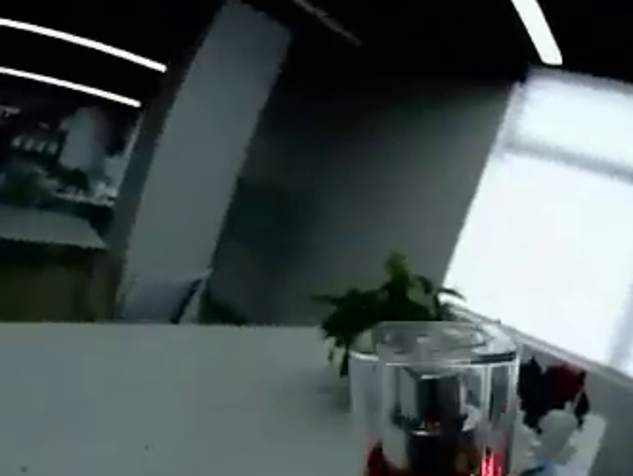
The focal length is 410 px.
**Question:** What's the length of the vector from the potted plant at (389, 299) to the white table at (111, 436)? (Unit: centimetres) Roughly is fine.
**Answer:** About 73 cm apart.

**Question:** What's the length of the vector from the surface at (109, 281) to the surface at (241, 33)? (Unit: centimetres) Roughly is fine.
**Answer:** About 193 cm apart.

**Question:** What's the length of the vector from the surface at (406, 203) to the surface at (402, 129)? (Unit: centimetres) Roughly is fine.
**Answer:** About 57 cm apart.

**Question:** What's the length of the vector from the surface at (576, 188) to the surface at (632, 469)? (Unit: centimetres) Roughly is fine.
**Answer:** About 163 cm apart.

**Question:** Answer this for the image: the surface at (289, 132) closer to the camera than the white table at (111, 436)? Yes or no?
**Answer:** No.

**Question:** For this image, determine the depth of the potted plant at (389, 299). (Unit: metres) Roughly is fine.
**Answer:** Approximately 1.02 m.

